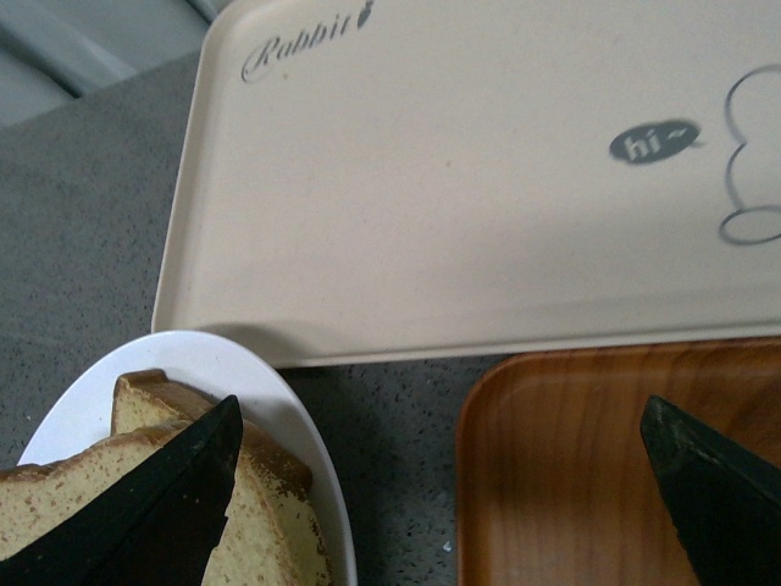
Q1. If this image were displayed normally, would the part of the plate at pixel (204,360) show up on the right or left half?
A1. left

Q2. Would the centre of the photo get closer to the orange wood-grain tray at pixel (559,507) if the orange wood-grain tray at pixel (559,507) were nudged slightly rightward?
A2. no

